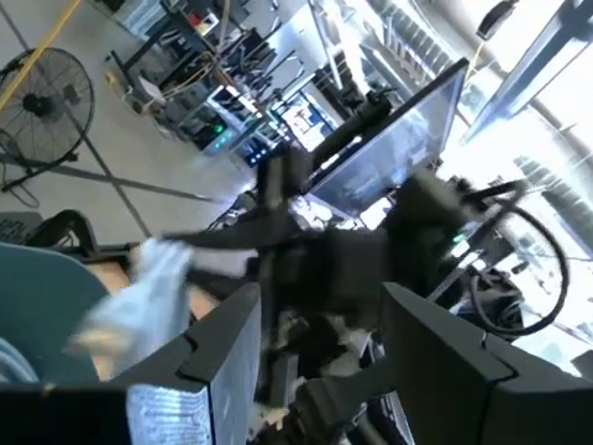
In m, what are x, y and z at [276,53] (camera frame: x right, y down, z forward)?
(-0.253, -2.050, 4.871)

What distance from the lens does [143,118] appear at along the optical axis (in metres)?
4.052

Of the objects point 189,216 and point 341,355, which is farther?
point 189,216

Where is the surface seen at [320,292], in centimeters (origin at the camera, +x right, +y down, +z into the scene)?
(1.6, 4.6, 26.4)

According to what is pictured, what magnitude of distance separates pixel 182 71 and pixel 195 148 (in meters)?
0.917

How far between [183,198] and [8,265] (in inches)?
130.08

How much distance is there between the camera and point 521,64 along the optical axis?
91.39 inches

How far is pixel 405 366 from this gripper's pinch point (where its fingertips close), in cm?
3.0

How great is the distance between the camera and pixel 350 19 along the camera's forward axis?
4.796 metres

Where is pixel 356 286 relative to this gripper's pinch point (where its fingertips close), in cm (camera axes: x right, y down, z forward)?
(3.1, 1.9, 14.1)

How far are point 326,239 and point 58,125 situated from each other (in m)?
2.043

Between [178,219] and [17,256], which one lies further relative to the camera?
[178,219]

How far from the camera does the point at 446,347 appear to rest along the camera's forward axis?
0.071 m

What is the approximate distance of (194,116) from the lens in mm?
4671

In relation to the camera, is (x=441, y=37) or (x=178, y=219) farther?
(x=441, y=37)

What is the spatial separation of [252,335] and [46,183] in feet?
7.916

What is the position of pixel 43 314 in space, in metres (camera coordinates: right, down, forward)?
(-0.221, 0.080, 0.338)

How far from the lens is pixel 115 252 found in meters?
0.592

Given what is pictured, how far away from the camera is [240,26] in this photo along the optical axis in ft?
15.005

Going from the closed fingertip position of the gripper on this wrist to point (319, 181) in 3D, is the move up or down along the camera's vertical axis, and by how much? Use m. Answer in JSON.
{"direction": "up", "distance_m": 0.110}

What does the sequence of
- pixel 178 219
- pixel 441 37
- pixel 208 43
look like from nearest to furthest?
pixel 178 219
pixel 441 37
pixel 208 43

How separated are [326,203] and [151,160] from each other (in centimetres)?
283.7

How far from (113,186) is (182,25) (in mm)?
2284

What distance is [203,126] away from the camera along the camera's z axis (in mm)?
4787

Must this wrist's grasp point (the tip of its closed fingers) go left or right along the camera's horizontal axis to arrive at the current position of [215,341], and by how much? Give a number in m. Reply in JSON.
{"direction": "left", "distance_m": 0.020}

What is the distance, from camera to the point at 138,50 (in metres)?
4.161

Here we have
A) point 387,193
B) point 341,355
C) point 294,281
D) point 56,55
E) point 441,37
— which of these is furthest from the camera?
point 441,37
